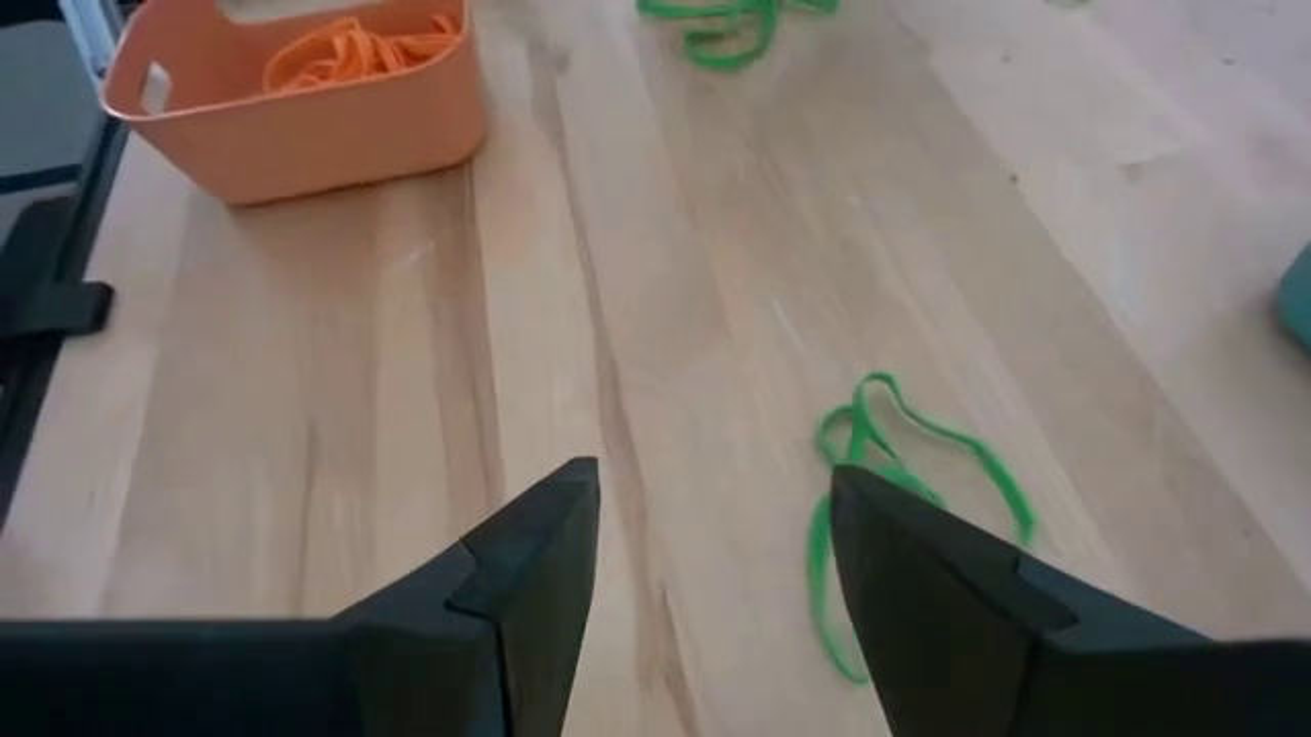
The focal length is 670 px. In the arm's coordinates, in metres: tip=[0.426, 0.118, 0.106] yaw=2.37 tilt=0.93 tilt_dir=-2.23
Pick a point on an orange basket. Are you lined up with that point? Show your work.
Orange basket: pixel (267, 146)
Where the gripper would land, going straight down: (744, 625)
Offset right in the picture ≈ -0.188 m
Offset up in the picture ≈ 0.188 m
Picture right, in the arm's axes = (cos(yaw), sin(yaw)) = (cos(2.37), sin(2.37)) = (-0.717, 0.697)
Picture up, in the arm's axes = (-sin(yaw), cos(yaw)) = (-0.697, -0.717)
Move = offset right × picture right + offset up × picture up = -0.188 × (-0.717, 0.697) + 0.188 × (-0.697, -0.717) = (0.004, -0.266) m
Goal = tip + move = (0.426, 0.118) + (0.004, -0.266) = (0.430, -0.148) m
Length of the move = √(0.004² + (-0.266)²) = 0.266 m
Lined up (within 0.02 m)? 0.266 ≥ 0.02, so no
